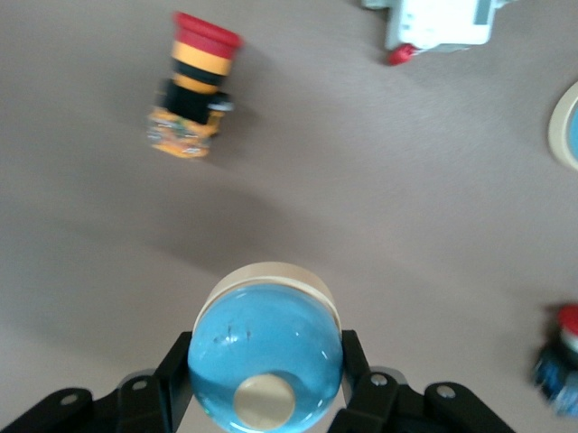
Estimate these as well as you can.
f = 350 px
> I want the one farther from the camera, the blue bell seen at 266,355 or point 125,202.
Point 125,202.
> Find the distance between point 276,252 and the camera. Answer in cm.
25.8 cm.
> Next, the distance between point 468,188 and the blue bell seen at 266,355. Answer in cm.
18.7 cm.
> Can you tell how far point 468,188 is from the camera? Answer in cm.
23.5 cm.
